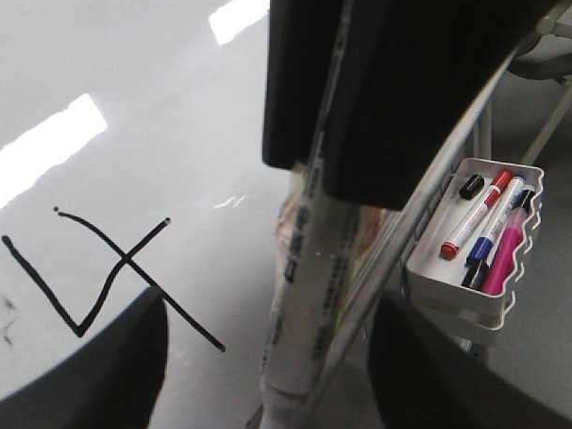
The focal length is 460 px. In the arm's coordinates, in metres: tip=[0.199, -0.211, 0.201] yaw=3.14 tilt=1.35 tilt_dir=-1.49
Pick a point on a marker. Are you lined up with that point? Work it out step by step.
Marker: at (474, 216)
Where the gripper would land if lowered vertically: (269, 322)
Offset right in the picture ≈ 0.146 m
Offset up in the picture ≈ 0.307 m
Picture right, in the arm's axes = (cos(yaw), sin(yaw)) = (cos(3.14), sin(3.14)) = (-1.000, 0.002)
Picture up, in the arm's axes = (-sin(yaw), cos(yaw)) = (-0.002, -1.000)
Move = offset right × picture right + offset up × picture up = 0.146 × (-1.000, 0.002) + 0.307 × (-0.002, -1.000) = (-0.147, -0.307) m
Goal = tip + move = (0.199, -0.211) + (-0.147, -0.307) = (0.052, -0.518) m
Length of the move = √((-0.147)² + (-0.307)²) = 0.340 m
Lined up (within 0.02 m)? 0.340 ≥ 0.02, so no
